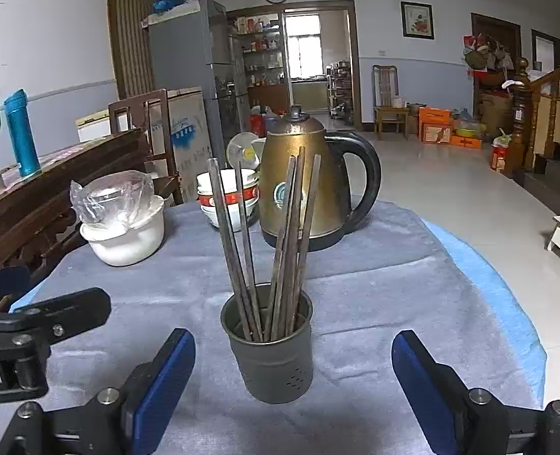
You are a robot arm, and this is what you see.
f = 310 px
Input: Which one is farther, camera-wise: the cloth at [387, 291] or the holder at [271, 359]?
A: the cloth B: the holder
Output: A
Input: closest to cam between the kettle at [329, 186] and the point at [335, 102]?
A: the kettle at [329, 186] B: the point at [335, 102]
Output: A
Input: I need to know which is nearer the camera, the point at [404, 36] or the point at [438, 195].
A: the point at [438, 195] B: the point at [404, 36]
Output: A
